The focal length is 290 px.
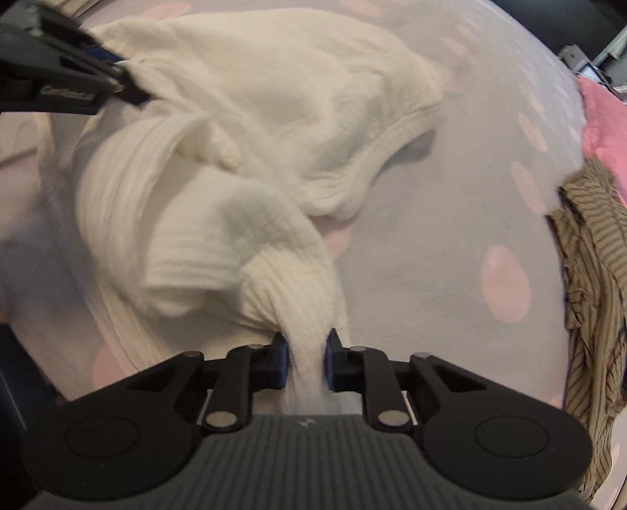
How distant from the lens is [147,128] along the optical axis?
91 millimetres

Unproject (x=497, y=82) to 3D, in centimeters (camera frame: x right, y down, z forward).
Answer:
(29.9, -28.6, 32.2)

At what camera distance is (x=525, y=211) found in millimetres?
237

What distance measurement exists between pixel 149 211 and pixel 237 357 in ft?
0.19

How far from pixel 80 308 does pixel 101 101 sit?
0.12 m

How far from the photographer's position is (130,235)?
88 mm

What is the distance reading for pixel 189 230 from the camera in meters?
0.10

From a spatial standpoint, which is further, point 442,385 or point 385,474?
point 442,385

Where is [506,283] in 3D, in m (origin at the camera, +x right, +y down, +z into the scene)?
(0.165, 0.017, 0.203)

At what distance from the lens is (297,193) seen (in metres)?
0.17

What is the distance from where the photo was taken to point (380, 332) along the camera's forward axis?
0.17 m

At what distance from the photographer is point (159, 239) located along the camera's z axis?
0.09m

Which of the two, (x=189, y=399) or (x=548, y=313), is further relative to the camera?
(x=548, y=313)

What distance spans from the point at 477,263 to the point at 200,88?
0.23 metres

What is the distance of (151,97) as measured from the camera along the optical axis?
0.12 m

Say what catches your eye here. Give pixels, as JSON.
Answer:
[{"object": "striped cloth", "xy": [588, 297]}]

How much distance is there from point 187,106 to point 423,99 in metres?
0.17

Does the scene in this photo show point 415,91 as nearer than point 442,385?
No
